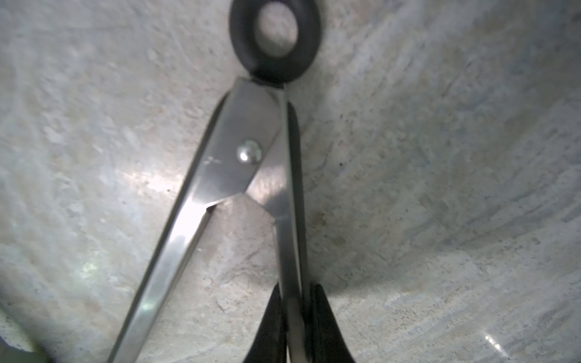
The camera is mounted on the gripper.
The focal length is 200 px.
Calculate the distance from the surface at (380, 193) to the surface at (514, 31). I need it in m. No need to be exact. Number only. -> 0.06
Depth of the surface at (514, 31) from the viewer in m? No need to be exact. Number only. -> 0.06
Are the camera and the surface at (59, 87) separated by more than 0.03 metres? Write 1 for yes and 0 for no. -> 1
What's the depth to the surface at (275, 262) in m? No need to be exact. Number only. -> 0.09
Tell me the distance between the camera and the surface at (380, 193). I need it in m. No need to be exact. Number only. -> 0.08
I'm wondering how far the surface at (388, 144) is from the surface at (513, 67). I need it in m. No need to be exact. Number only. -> 0.04
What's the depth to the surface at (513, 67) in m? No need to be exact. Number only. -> 0.06
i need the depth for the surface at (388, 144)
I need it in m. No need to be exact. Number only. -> 0.07
